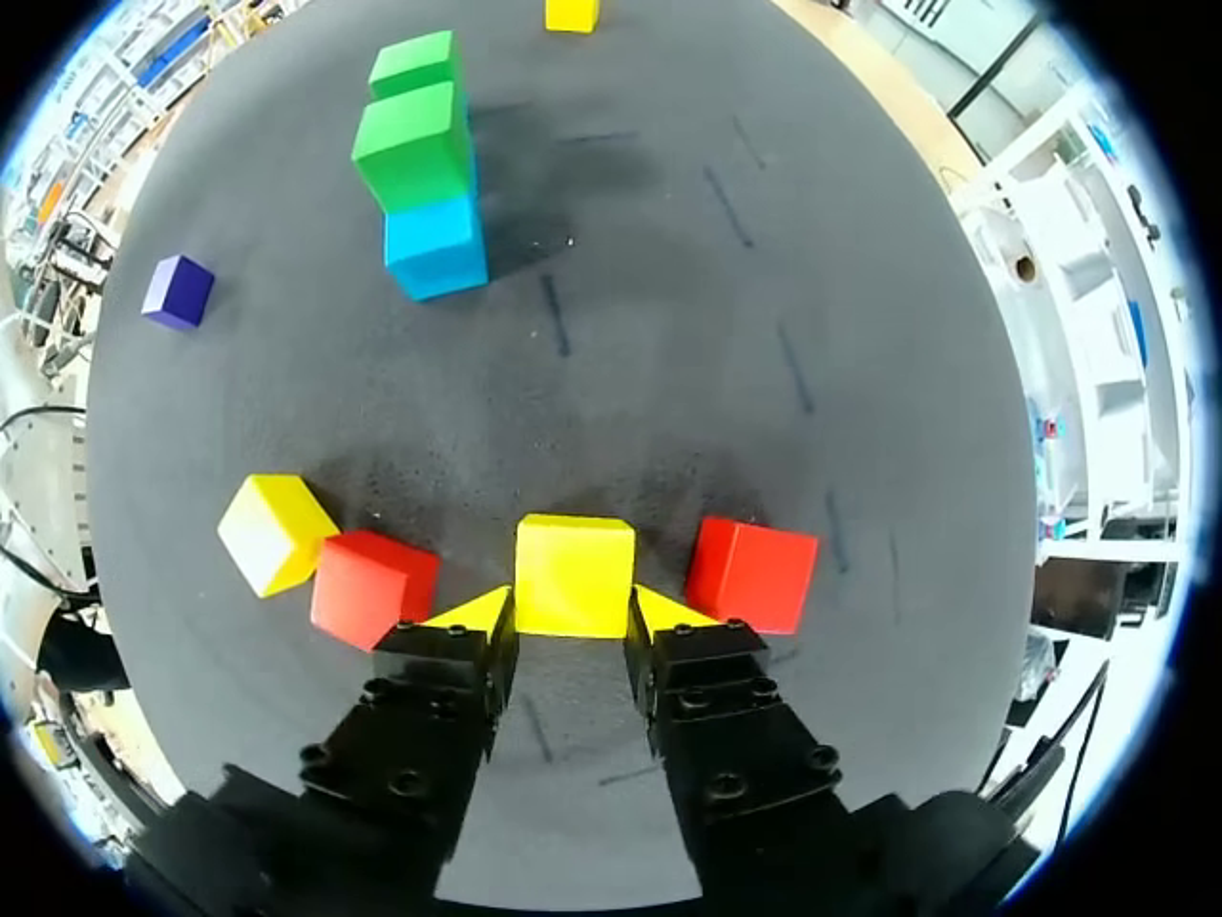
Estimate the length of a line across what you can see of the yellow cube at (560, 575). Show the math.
Physical span ~ 2.9 cm
Edge pixels: (516, 573), (631, 580)
Apparent span = sqrt((631 - 516)**2 + (580 - 573)**2) = 115 px
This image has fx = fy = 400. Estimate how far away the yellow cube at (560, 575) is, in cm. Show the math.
Depth = focal length * physical span / apparent span = 400 * 2.9 / 115 = 10.1 cm
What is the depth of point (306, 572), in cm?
11.5
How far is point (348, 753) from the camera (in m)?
0.041
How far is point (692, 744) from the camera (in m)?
0.048
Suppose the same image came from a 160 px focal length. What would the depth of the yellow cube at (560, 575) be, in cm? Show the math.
Depth = focal length * physical span / apparent span = 160 * 2.9 / 115 = 4.0 cm
